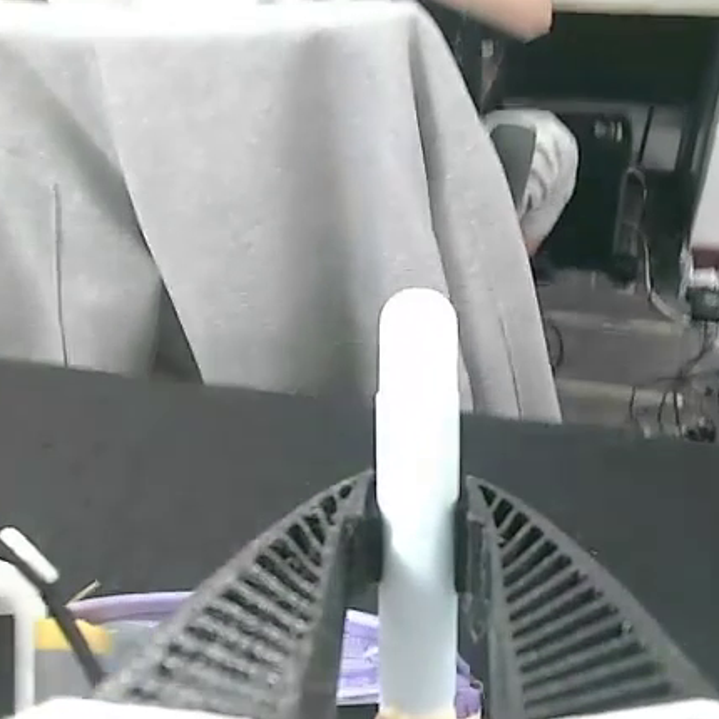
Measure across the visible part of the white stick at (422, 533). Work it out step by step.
Real span ≈ 1.2 cm
Edges: (383, 533), (454, 533)
Span in the image = 454 − 383 = 71 px
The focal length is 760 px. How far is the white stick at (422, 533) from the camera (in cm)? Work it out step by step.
Distance = focal length × real span / span in the image = 760 × 1.2 / 71 = 12.8 cm
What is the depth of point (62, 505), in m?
0.513
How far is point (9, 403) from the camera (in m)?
0.586
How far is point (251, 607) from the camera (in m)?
0.098
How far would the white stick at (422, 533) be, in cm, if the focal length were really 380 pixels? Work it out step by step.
Distance = focal length × real span / span in the image = 380 × 1.2 / 71 = 6.4 cm
